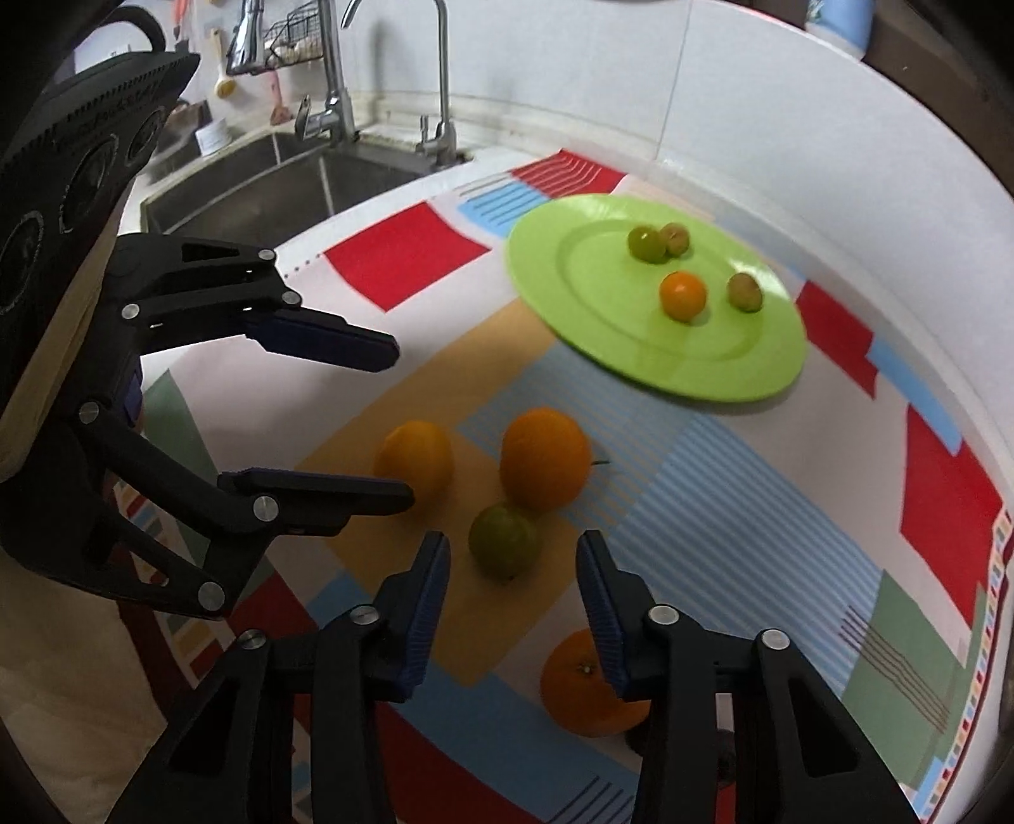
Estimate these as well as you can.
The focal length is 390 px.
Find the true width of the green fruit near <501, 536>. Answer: Approximately 2.5 centimetres
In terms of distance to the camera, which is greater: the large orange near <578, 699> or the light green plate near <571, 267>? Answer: The light green plate
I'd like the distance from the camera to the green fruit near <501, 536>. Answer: Approximately 13.4 centimetres
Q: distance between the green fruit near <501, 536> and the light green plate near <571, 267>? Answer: Approximately 18.9 centimetres
